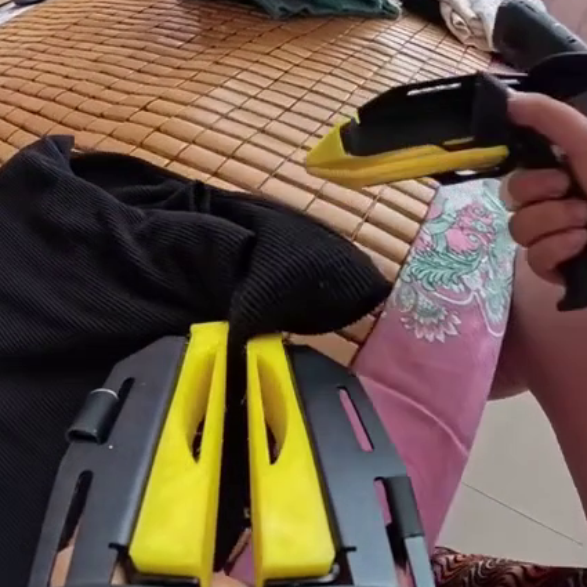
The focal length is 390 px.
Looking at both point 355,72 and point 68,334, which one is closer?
point 68,334

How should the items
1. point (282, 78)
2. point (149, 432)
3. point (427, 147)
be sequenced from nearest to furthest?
1. point (149, 432)
2. point (427, 147)
3. point (282, 78)

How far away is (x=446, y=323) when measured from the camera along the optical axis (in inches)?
10.48

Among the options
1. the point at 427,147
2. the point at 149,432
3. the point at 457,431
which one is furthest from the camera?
the point at 457,431

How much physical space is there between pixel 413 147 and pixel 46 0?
3.029 feet

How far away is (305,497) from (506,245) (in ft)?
1.136

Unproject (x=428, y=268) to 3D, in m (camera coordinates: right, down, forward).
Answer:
(0.103, -0.020, 0.289)

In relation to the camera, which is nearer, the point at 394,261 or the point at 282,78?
the point at 394,261

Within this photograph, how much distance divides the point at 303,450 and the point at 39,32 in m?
0.772

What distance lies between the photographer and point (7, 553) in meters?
0.134

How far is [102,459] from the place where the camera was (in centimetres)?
6.9

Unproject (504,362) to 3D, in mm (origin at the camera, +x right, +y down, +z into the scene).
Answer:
(215, 66, 362)

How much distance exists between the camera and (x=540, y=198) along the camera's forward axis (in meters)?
0.178

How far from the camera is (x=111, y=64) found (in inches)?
16.58

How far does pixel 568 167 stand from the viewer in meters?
0.168

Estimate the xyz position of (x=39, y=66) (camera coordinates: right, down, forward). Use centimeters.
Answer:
(-34.0, -32.5, 41.7)

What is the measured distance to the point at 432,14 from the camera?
1.991 feet

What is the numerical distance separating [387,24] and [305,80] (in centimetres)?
29.0

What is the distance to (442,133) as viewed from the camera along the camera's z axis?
175 mm

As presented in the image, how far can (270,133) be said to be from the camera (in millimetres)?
349

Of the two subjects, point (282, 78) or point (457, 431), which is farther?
point (282, 78)

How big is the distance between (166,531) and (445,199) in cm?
34.3

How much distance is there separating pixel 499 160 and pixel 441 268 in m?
0.123
